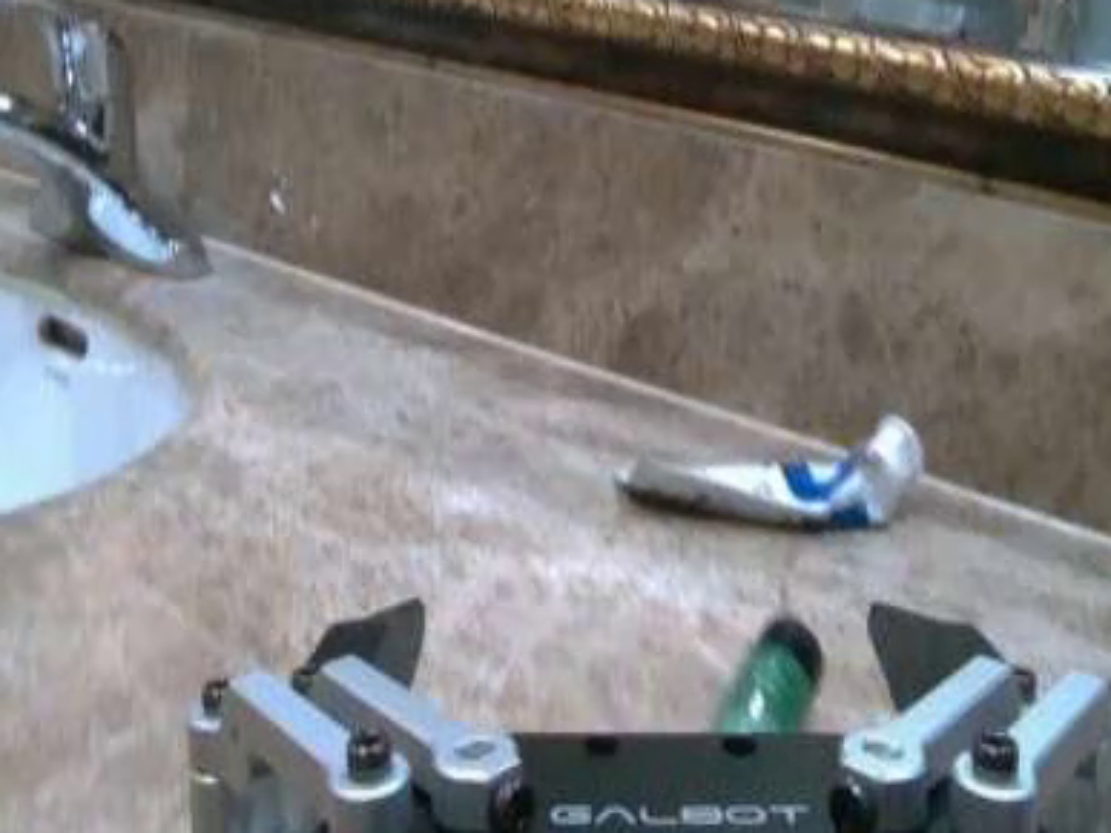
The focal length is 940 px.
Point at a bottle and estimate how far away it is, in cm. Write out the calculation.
Position in the image: (779, 679)
Edge pixels: (742, 668), (811, 703)
Apparent span = sqrt((811 - 742)^2 + (703 - 668)^2) = 77 px
Physical span ≈ 2.3 cm
Depth = focal length * physical span / apparent span = 940 * 2.3 / 77 = 28.1 cm
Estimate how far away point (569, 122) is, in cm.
58.2
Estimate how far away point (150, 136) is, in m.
0.718
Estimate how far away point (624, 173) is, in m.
0.572
